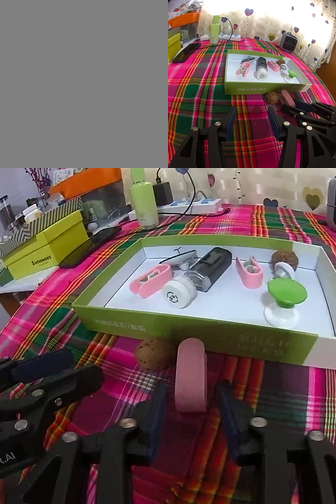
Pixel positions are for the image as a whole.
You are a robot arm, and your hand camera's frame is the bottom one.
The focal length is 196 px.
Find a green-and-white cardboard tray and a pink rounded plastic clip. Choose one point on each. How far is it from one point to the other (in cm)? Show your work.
Green-and-white cardboard tray: pixel (198, 331), depth ≈ 13.3 cm
Pink rounded plastic clip: pixel (190, 378), depth ≈ 11.2 cm
Difference across the image ≈ 2.8 cm
Depth difference = 13.3 - 11.2 = 2.1 cm
Total distance = √(difference across the image² + depth difference²) = √(2.8² + 2.1²) = 3.5 cm
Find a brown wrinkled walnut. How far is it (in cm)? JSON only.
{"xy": [155, 357], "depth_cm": 13.0}
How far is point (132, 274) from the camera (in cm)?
24.3
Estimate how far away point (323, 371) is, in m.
0.12
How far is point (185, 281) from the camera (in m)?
0.17
